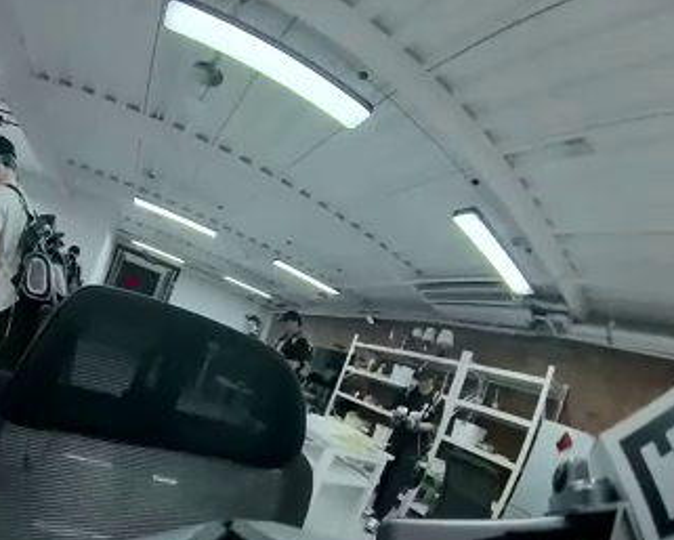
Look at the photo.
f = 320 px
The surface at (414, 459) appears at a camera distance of 296.5 cm.
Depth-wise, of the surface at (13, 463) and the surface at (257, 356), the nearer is the surface at (13, 463).
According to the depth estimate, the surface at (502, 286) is 380.0 cm from the camera.
